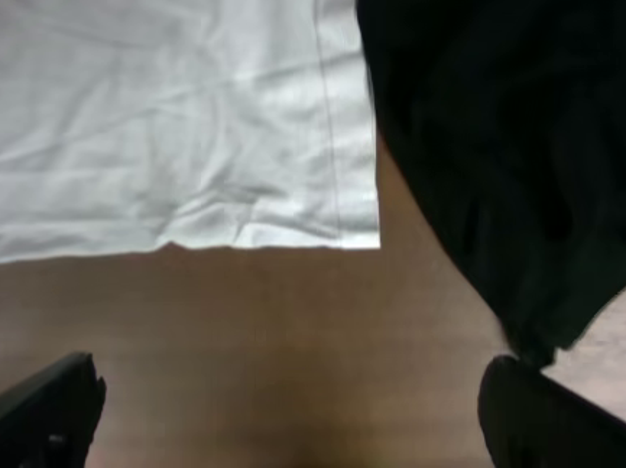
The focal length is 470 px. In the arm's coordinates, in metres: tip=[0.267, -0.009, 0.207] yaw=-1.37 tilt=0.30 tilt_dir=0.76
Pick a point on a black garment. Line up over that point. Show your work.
Black garment: pixel (561, 57)
Where the gripper would land: (344, 205)
Error right in the image ≈ 0.111 m
Error up in the image ≈ 0.086 m
Image right, in the arm's axes = (cos(yaw), sin(yaw)) = (cos(-1.37), sin(-1.37)) = (0.199, -0.980)
Image up, in the arm's axes = (-sin(yaw), cos(yaw)) = (0.980, 0.199)
Move = error right * image right + error up * image up = 0.111 * (0.199, -0.980) + 0.086 * (0.980, 0.199) = (0.106, -0.092) m
Target = tip + move = (0.267, -0.009) + (0.106, -0.092) = (0.373, -0.101) m
Length of the move = sqrt(0.106^2 + (-0.092)^2) = 0.140 m
Lined up before the move (within 0.02 m)? 0.140 >= 0.02, so no
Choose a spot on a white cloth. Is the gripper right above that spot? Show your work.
White cloth: pixel (99, 100)
Where the gripper would land: (344, 205)
Error right in the image ≈ -0.164 m
Error up in the image ≈ 0.065 m
Image right, in the arm's axes = (cos(yaw), sin(yaw)) = (cos(-1.37), sin(-1.37)) = (0.199, -0.980)
Image up, in the arm's axes = (-sin(yaw), cos(yaw)) = (0.980, 0.199)
Move = error right * image right + error up * image up = -0.164 * (0.199, -0.980) + 0.065 * (0.980, 0.199) = (0.031, 0.174) m
Target = tip + move = (0.267, -0.009) + (0.031, 0.174) = (0.298, 0.165) m
Length of the move = sqrt(0.031^2 + 0.174^2) = 0.177 m
Lined up (within 0.02 m)? 0.177 >= 0.02, so no
